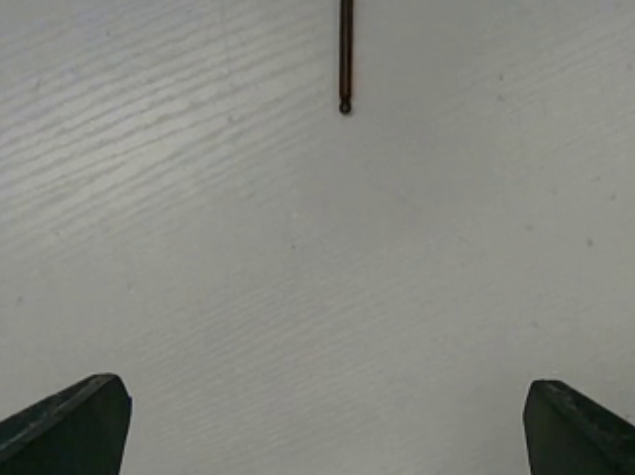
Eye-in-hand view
> Which has the larger distance to the camera, the point at (320, 121) or the point at (79, 470)?
In terms of distance to the camera, between the point at (320, 121) and the point at (79, 470) the larger belongs to the point at (320, 121).
> how far away is the point at (204, 450) from the camera in this shot
The distance from the camera to the point at (204, 450) is 31.1 cm.
> the depth at the point at (206, 286)?
Looking through the camera, the point at (206, 286) is about 31.1 cm away.
> Are the camera and the point at (44, 231) separated by more than 16 cm?
Yes
> Tell me the distance from the viewpoint to the point at (176, 91).
In this image, the depth of the point at (176, 91) is roughly 31.3 cm.
